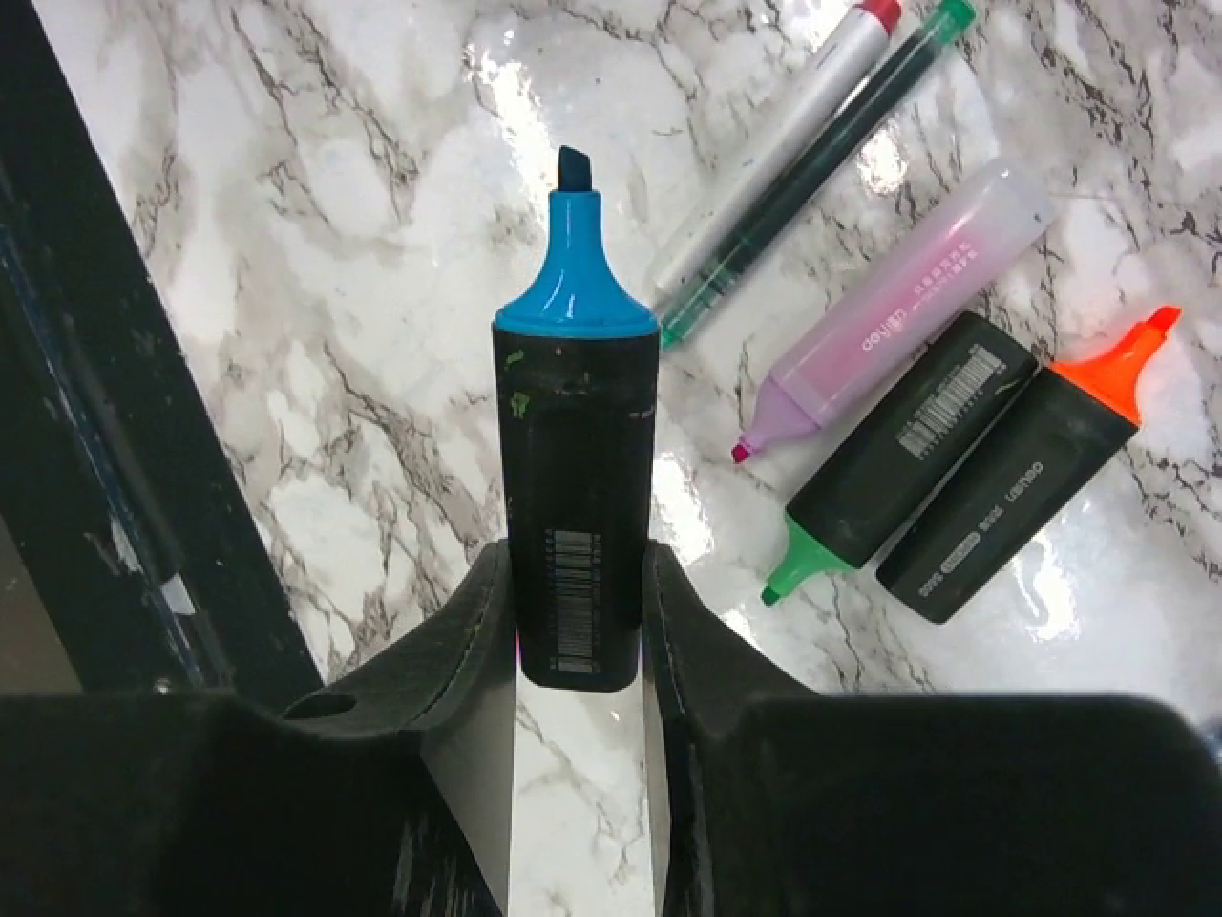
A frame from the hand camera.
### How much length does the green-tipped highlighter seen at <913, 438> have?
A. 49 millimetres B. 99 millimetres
B

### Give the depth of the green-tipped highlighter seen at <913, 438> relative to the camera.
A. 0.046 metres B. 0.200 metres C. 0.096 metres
B

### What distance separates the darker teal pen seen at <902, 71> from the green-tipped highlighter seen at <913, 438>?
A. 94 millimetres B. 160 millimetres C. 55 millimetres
A

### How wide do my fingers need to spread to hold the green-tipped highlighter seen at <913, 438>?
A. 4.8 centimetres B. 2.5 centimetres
B

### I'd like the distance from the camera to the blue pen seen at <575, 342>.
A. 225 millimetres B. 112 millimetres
B

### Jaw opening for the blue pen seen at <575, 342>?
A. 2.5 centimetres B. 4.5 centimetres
A

